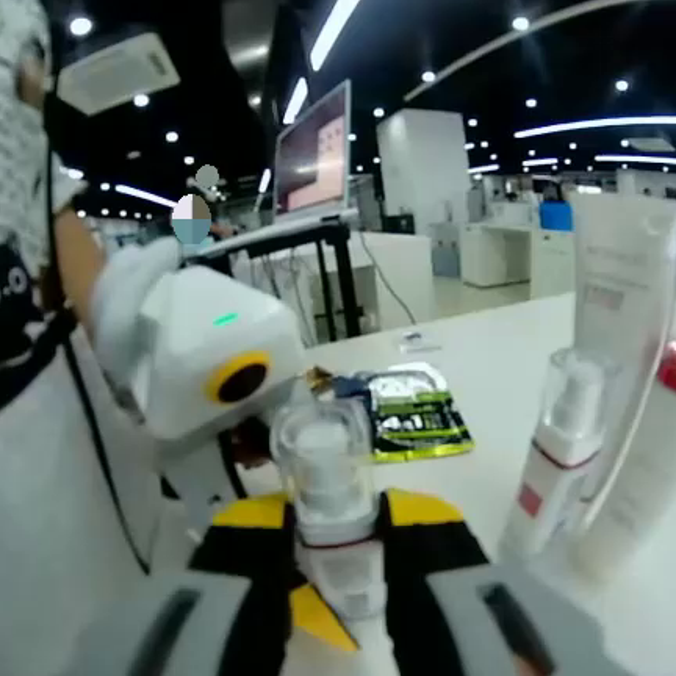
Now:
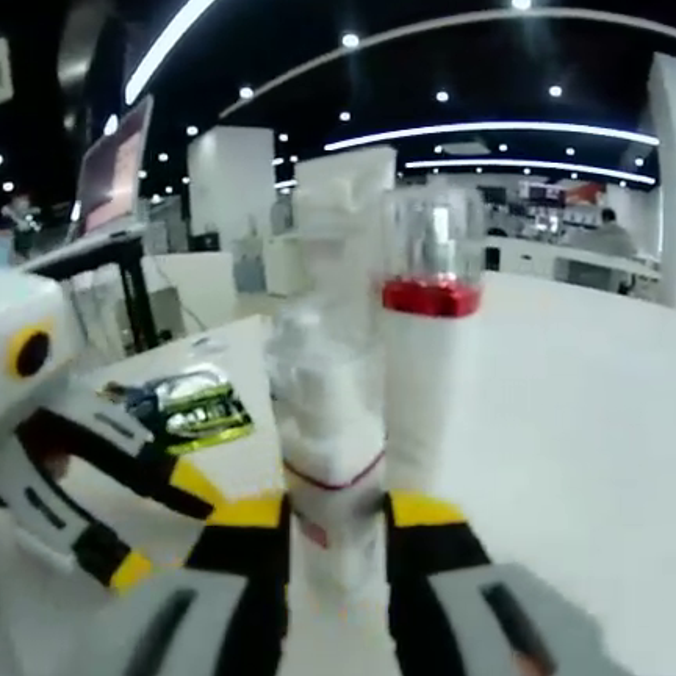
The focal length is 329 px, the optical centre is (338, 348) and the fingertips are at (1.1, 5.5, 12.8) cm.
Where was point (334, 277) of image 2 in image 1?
[610, 331]
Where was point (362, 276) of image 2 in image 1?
[638, 338]
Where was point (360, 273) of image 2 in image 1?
[637, 334]
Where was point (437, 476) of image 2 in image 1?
[644, 544]
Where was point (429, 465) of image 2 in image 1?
[642, 534]
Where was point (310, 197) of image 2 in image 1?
[594, 238]
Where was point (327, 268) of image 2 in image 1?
[605, 319]
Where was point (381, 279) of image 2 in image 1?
[658, 351]
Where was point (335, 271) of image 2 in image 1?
[612, 324]
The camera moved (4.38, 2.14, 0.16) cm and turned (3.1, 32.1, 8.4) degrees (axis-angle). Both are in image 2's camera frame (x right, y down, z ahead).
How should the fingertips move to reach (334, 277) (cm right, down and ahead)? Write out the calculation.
Match in image 1: (610, 331)
Lens distortion: too large to triangulate
Depth ≈ 15.3 cm
Right of the camera = (x - centre x) · depth / focal length = (334 - 338) · 15.3 / 329 = -0.2 cm
Down from the camera = (y - centre y) · depth / focal length = (277 - 348) · 15.3 / 329 = -3.3 cm
Offset = (right, down, depth) - fingertips = (-0.2, -3.3, 15.3) - (1.1, 5.5, 12.8) = (-1.3, -8.8, 2.5) cm
Between the fingers? no
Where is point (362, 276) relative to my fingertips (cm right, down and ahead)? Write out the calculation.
Match in image 1: (638, 338)
Lens distortion: too large to triangulate
Depth ≈ 14.5 cm
Right of the camera = (x - centre x) · depth / focal length = (362 - 338) · 14.5 / 329 = 1.1 cm
Down from the camera = (y - centre y) · depth / focal length = (276 - 348) · 14.5 / 329 = -3.2 cm
Offset = (right, down, depth) - fingertips = (1.1, -3.2, 14.5) - (1.1, 5.5, 12.8) = (0.0, -8.7, 1.7) cm
Between the fingers? no
